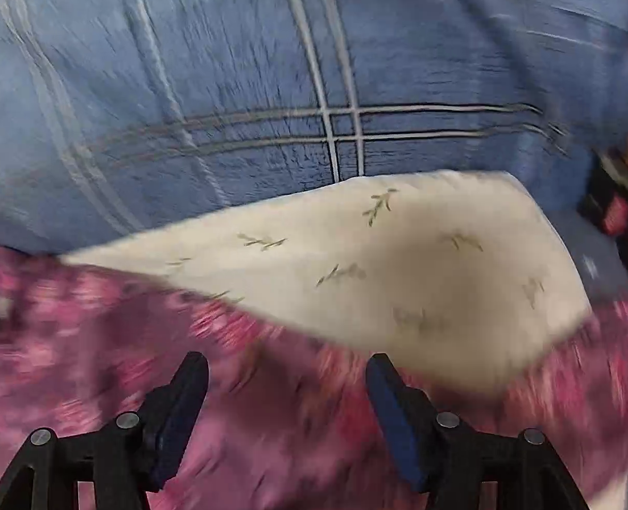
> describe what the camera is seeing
A black two-fingered gripper is over some fabrics: a blue one with pale stripes, a cream one with small sprigs, and a dark pink floral one.
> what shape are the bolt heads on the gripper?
They're round.
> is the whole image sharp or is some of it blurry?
partly blurry
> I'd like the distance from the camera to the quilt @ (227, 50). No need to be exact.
approximately 12cm
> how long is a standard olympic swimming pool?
50 metres
